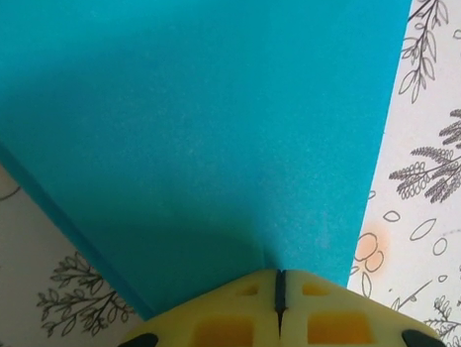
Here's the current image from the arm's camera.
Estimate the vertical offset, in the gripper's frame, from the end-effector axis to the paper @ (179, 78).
Up: 51 millimetres.
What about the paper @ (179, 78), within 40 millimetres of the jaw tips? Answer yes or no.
No.
